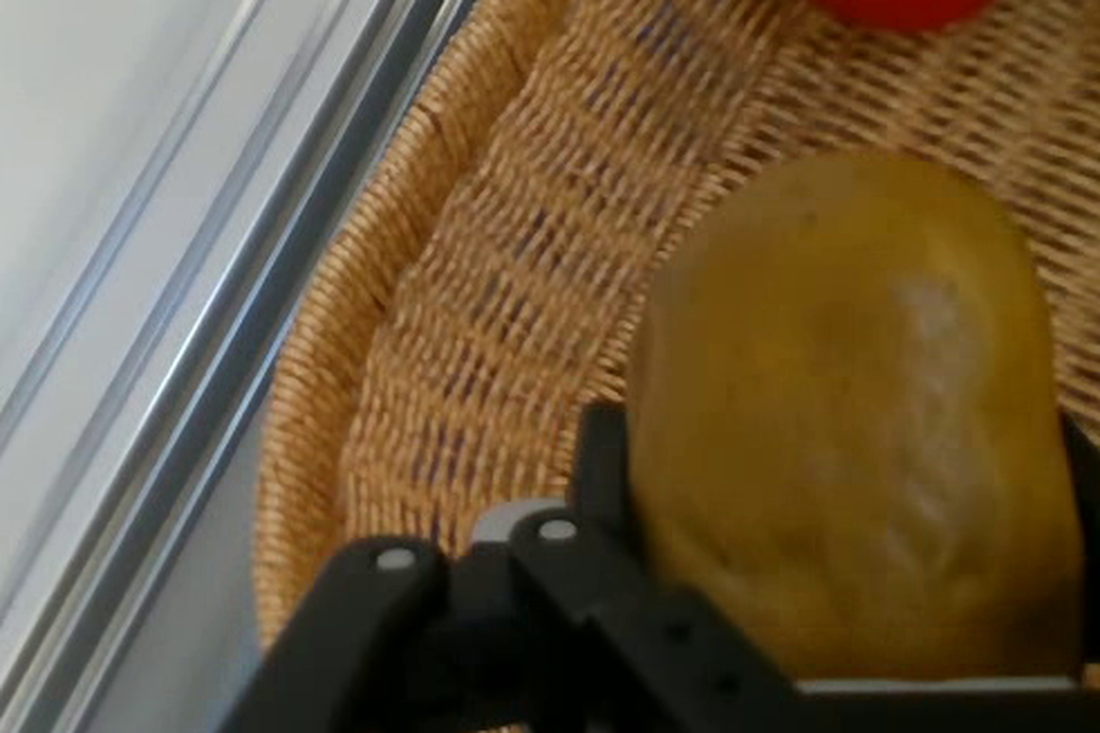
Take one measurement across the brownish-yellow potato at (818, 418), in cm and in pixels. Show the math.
Actual size: about 4.6 cm
Edges: (630, 427), (1053, 409)
Apparent size = sqrt((1053 - 630)^2 + (427 - 409)^2) = 423 px
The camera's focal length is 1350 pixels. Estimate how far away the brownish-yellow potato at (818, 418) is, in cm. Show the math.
Distance = focal length * actual size / apparent size = 1350 * 4.6 / 423 = 14.7 cm
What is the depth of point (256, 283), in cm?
43.1
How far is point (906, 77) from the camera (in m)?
0.35
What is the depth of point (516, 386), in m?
0.34
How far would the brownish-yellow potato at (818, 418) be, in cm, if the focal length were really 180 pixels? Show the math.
Distance = focal length * actual size / apparent size = 180 * 4.6 / 423 = 2.0 cm
